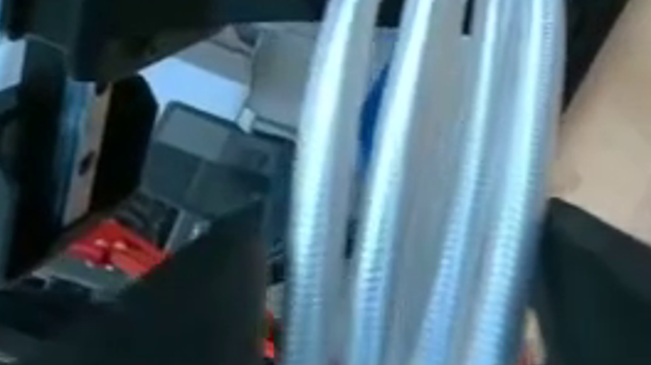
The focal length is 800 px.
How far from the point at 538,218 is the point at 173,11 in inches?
2.97

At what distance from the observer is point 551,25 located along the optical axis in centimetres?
11.6

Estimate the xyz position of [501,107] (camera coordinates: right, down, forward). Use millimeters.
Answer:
(24, -10, 109)

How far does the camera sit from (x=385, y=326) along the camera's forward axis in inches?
4.16

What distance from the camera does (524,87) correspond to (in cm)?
10.9

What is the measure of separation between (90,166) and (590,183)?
43.2cm

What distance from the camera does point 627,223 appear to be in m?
0.486

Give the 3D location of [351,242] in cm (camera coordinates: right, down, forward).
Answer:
(0.3, 0.8, 11.0)

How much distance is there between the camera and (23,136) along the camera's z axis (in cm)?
15.3

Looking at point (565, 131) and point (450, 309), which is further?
point (565, 131)

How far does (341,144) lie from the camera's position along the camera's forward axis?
11.1 centimetres

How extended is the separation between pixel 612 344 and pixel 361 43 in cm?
5.5

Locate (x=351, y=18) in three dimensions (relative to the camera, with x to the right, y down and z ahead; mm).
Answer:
(4, -25, 118)

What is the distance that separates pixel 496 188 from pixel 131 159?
0.107 meters

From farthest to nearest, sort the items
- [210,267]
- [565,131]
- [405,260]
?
[565,131] → [405,260] → [210,267]

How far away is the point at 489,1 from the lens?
0.121 meters

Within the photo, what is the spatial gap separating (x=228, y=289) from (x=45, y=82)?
9.1 cm

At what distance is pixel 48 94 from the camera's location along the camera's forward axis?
0.156 m

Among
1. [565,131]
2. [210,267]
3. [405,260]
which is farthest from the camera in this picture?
[565,131]

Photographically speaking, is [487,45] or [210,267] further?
[487,45]

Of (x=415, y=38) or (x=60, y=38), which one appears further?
(x=60, y=38)

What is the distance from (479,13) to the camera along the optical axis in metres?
0.120
